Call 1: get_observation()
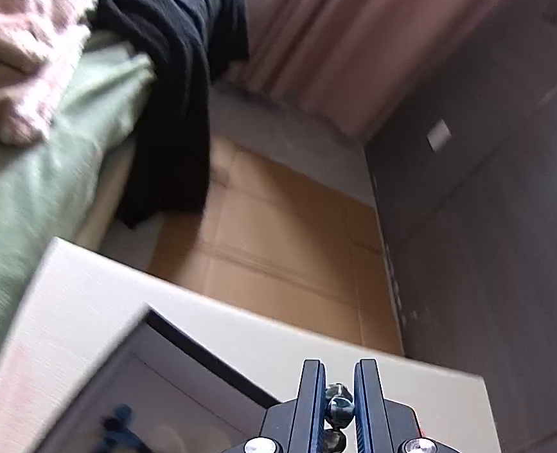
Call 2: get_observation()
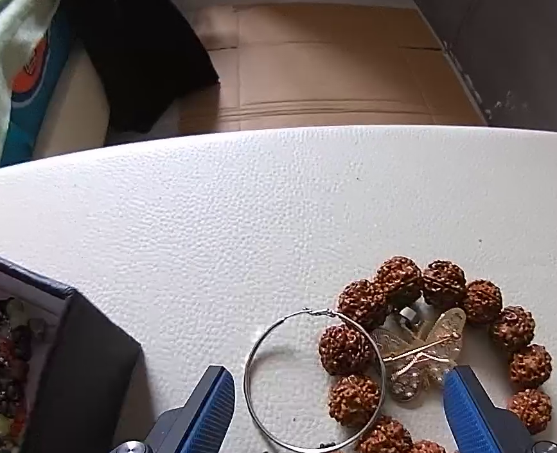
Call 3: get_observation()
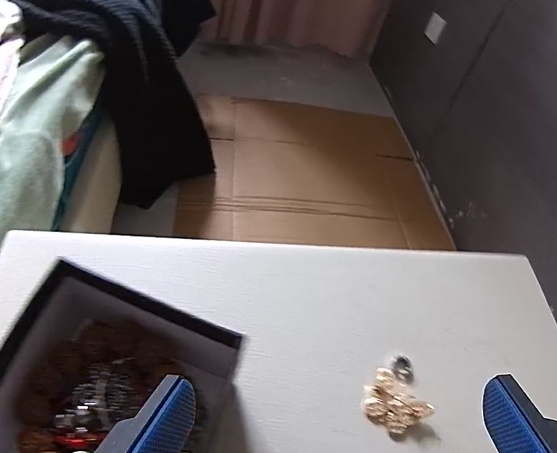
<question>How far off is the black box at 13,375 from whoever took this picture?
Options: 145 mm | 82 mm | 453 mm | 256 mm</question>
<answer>145 mm</answer>
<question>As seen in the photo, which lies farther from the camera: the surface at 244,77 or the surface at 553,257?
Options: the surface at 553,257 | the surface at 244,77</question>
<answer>the surface at 244,77</answer>
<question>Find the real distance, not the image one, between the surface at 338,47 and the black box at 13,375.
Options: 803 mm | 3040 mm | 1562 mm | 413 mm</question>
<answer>1562 mm</answer>
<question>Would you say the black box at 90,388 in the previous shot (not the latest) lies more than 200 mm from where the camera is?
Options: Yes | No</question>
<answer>No</answer>
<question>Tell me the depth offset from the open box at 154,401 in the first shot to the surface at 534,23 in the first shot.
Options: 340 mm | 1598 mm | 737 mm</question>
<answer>737 mm</answer>
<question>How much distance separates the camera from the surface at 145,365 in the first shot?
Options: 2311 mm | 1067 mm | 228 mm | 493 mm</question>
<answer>228 mm</answer>
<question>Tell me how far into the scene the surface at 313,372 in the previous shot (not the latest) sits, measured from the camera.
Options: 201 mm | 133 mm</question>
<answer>133 mm</answer>
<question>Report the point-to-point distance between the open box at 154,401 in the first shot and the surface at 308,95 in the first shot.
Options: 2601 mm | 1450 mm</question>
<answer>1450 mm</answer>
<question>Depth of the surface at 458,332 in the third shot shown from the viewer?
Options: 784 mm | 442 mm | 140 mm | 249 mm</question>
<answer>249 mm</answer>
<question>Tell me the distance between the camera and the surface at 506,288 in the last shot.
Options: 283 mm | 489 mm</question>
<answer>283 mm</answer>
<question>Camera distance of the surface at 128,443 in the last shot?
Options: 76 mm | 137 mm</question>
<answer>76 mm</answer>
